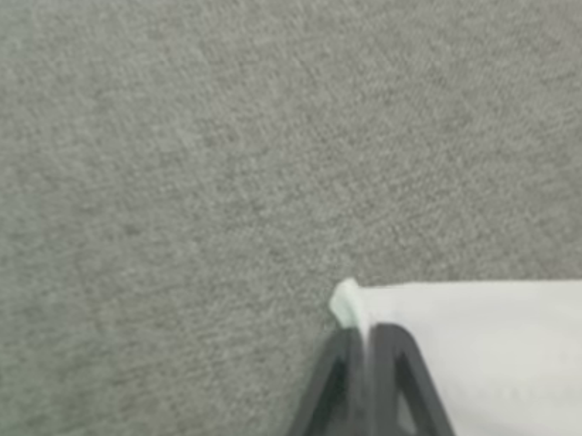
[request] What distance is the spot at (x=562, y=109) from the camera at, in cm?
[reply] 12.2
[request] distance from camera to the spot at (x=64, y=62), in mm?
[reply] 126
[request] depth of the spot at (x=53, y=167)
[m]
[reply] 0.115
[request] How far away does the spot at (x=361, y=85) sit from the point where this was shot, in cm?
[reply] 12.4
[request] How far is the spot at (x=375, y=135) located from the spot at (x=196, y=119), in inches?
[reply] 1.2
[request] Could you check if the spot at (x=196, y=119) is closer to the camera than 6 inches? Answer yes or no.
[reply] yes
